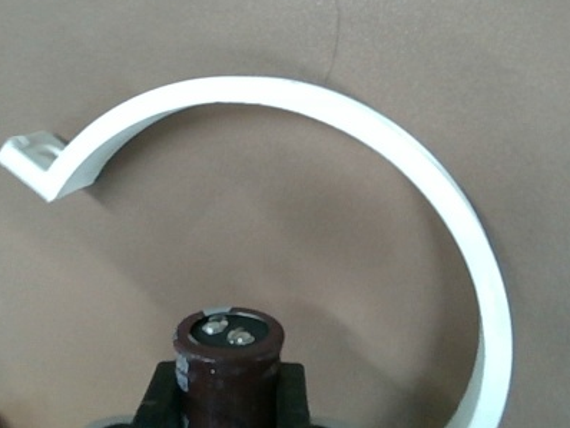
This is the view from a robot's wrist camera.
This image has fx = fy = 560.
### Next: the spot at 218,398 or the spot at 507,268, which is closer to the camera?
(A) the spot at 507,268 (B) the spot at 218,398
(B) the spot at 218,398

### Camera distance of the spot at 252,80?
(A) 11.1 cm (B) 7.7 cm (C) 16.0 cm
(C) 16.0 cm

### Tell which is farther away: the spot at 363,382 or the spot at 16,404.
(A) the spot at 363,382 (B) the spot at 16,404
(B) the spot at 16,404

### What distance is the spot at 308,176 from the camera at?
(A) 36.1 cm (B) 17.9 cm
(B) 17.9 cm

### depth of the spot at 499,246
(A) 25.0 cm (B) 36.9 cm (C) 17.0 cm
(C) 17.0 cm

